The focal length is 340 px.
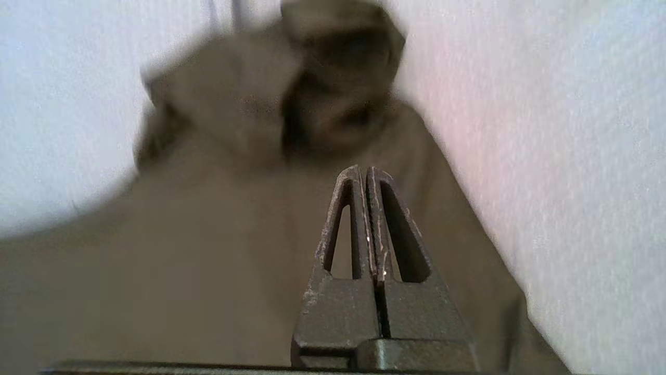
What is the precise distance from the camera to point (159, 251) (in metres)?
0.195

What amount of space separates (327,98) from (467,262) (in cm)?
11.5

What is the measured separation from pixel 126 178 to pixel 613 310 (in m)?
0.293

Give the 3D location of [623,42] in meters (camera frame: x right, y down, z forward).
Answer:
(0.169, -0.086, 0.195)

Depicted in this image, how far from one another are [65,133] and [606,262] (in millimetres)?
339

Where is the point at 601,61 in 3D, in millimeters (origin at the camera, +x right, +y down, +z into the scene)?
(158, -75, 197)

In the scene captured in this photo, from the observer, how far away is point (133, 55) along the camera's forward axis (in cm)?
22.6

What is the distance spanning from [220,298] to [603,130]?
237 millimetres

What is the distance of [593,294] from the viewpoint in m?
0.175

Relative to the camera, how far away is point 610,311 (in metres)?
0.173

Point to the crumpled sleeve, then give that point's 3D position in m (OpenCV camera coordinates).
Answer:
(312, 103), at (-0.012, -0.044, 0.174)

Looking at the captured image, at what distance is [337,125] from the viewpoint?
179 millimetres

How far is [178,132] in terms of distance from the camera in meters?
0.196

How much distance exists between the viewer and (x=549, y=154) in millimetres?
195

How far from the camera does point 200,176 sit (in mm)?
193
